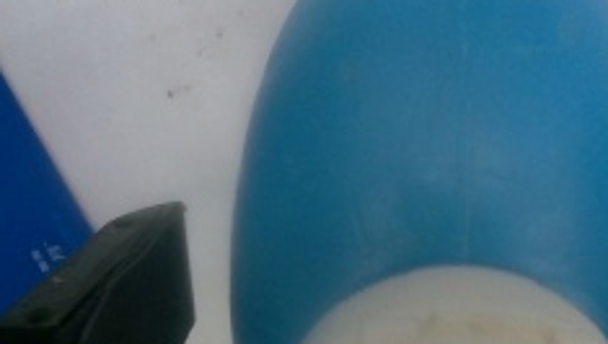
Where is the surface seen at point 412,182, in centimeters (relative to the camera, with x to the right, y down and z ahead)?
(1.4, 0.1, 7.2)

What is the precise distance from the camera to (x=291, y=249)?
7.6 centimetres

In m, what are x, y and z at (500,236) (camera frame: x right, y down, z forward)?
(0.025, 0.008, 0.068)

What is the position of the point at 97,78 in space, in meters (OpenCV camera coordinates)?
(-0.082, -0.037, 0.235)

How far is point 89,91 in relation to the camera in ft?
0.78

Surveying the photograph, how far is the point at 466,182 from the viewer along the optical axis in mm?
70

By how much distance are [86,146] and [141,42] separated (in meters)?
0.05

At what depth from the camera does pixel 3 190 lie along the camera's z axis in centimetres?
21.6

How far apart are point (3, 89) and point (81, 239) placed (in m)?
0.07

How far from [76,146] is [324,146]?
19.3cm

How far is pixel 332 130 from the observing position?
0.08 m

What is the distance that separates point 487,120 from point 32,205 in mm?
199

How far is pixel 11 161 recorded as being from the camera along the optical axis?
0.23 m

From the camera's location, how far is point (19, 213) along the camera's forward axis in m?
0.22

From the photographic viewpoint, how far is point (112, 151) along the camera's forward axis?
242 millimetres

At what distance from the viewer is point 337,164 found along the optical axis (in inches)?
2.97
